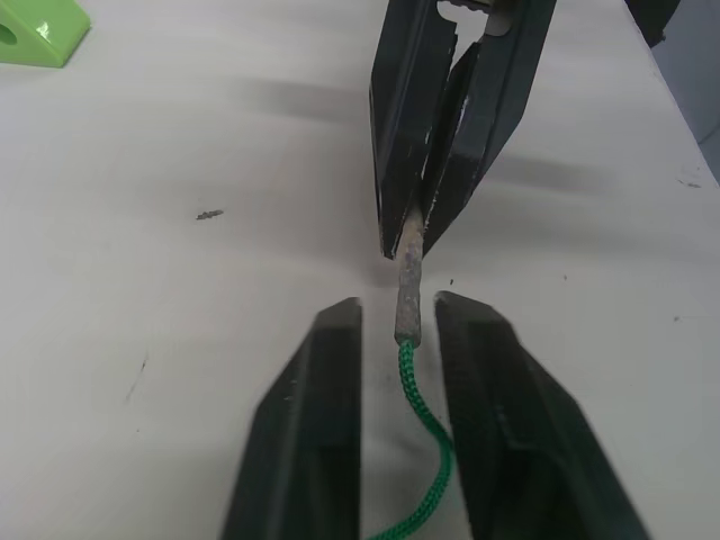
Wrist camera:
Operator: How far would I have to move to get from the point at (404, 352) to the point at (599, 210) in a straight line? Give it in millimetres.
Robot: 89 millimetres
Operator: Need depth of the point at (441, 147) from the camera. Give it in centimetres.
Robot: 10 centimetres
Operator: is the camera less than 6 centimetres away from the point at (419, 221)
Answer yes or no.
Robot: No
